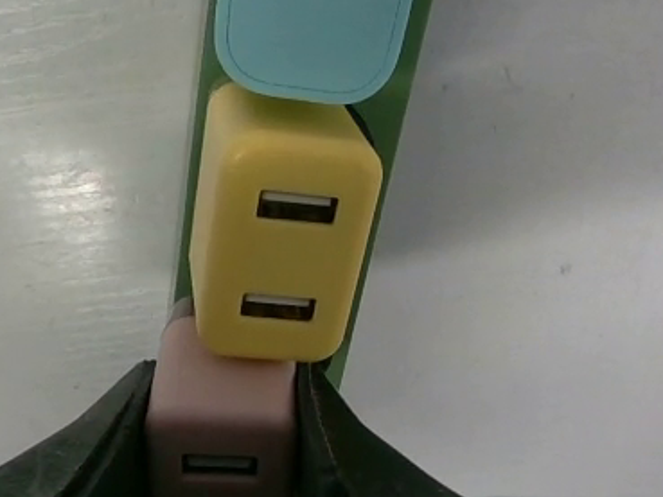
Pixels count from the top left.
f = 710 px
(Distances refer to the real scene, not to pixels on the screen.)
- measured distance point x=214, y=225 to point x=412, y=379: 12.7 centimetres
- measured depth of point x=94, y=176: 17.7 centimetres
- point x=214, y=225 distance from viewpoint: 10.9 centimetres
- 3D distance between point x=464, y=144 and point x=220, y=361: 10.2 centimetres
- point x=464, y=144 depth estimate: 19.4 centimetres
- point x=220, y=361 distance from lens: 12.1 centimetres
- distance from camera to point x=388, y=243: 20.1 centimetres
